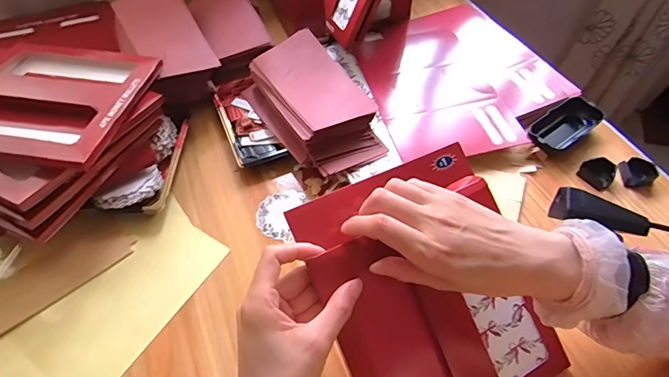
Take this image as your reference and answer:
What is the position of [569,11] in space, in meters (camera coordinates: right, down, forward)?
(0.734, -0.552, 1.283)

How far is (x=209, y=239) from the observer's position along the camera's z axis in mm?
479

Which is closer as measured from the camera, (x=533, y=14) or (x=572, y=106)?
(x=572, y=106)

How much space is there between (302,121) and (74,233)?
292mm

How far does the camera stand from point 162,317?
42.9 centimetres

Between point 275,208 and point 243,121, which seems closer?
point 275,208

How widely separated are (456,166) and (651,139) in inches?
70.48

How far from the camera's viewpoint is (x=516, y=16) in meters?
1.36

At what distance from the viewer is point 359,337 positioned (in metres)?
0.33

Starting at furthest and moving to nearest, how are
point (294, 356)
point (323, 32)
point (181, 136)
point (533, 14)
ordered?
point (533, 14) > point (323, 32) > point (181, 136) > point (294, 356)

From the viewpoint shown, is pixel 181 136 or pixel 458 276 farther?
pixel 181 136

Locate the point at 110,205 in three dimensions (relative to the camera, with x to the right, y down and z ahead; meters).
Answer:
(-0.259, 0.019, 0.474)

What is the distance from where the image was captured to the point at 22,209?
1.274 ft

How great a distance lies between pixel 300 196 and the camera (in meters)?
0.51

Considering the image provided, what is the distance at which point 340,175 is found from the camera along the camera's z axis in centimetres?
51.0

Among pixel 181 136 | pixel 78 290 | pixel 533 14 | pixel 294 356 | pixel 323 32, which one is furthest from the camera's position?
pixel 533 14

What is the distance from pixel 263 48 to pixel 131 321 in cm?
40.4

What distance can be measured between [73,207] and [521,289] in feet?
1.50

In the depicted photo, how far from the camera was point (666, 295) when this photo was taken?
31.1cm

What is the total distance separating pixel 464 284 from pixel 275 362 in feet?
0.49

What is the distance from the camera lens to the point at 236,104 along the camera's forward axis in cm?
59.0

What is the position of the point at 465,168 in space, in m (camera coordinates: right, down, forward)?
(0.129, -0.020, 0.406)

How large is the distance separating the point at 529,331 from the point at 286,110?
365mm
